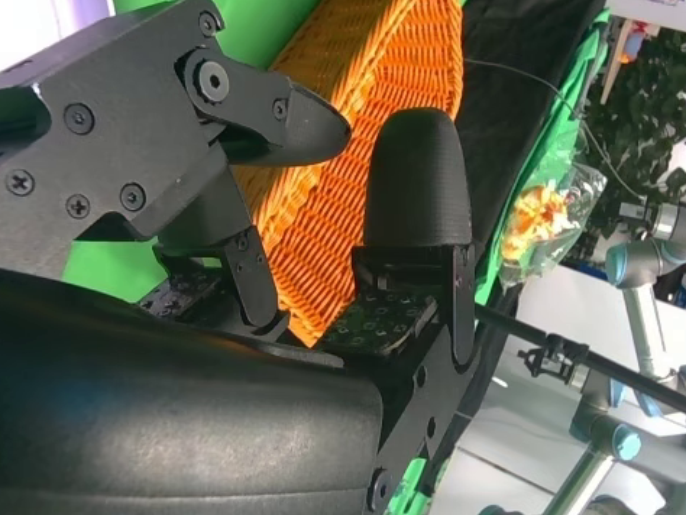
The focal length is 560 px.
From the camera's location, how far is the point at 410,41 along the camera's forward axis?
1.587ft

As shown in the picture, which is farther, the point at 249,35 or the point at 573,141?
the point at 573,141

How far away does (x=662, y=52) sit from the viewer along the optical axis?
11.659ft

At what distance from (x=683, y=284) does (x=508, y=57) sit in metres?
4.666

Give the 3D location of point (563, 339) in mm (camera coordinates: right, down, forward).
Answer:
(329, 122, 812)

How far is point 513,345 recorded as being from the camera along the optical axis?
4.833 feet

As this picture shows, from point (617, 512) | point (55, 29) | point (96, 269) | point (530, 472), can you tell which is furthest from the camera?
point (530, 472)

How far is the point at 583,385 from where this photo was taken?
1361mm

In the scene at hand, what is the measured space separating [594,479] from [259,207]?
1253 mm

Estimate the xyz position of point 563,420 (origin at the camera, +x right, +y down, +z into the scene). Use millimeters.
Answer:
(621, 459, 1528)

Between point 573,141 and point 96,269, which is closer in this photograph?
point 96,269

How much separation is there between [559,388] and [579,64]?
2.751 feet

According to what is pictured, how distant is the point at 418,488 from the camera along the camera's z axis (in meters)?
1.186

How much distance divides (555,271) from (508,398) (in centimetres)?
54.8

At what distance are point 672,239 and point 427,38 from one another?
2.954 ft

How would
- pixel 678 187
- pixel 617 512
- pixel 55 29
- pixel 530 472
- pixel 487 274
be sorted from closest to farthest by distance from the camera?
pixel 55 29
pixel 487 274
pixel 617 512
pixel 530 472
pixel 678 187

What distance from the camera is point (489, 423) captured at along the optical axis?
1.695m

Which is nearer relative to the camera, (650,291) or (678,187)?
(650,291)

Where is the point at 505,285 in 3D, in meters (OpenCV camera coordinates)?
(0.322, 0.056, 1.087)

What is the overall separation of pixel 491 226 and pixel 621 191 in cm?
40.2

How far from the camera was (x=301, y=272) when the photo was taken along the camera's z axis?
0.470 meters

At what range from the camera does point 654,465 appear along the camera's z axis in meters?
1.443

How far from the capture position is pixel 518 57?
102.6 cm
